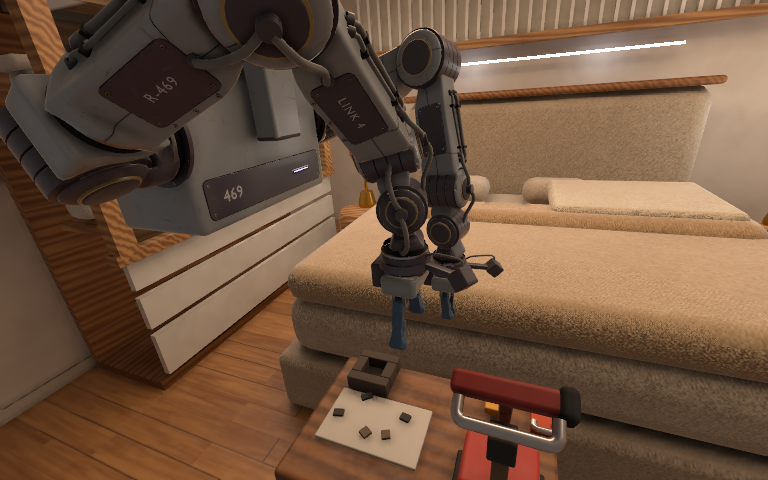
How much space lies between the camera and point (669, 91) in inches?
101.47

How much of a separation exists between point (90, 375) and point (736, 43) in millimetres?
5379

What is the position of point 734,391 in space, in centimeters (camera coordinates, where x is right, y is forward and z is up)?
(111.3, 108.1, -48.1)

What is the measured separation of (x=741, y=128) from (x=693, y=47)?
0.815 metres

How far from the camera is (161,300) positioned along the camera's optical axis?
196.5 centimetres

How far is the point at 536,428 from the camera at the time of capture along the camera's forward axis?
2.584 feet

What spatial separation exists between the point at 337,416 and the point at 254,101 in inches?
30.40

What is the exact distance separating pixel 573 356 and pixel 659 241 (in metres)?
0.841

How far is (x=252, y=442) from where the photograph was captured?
1.700 m

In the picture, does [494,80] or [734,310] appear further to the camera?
[494,80]

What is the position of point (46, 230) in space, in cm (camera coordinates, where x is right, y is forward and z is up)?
(-192.4, 194.1, 5.4)

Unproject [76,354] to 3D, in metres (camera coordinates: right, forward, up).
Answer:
(-1.999, 2.213, -0.744)

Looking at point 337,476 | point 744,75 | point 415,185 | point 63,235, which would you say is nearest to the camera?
point 415,185

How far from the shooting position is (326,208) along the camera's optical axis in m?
3.556

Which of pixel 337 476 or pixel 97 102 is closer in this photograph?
pixel 97 102

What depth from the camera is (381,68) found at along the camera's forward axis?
313mm

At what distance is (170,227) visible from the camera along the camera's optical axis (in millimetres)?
449

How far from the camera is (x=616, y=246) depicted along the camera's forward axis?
1.611 m

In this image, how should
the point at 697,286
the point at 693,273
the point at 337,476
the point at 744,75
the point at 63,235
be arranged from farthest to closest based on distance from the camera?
the point at 744,75
the point at 63,235
the point at 693,273
the point at 697,286
the point at 337,476

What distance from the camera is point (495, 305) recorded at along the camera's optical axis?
1.294 meters

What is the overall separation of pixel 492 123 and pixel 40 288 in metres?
3.458

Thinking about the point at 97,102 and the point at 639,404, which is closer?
the point at 97,102

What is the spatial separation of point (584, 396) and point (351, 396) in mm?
893
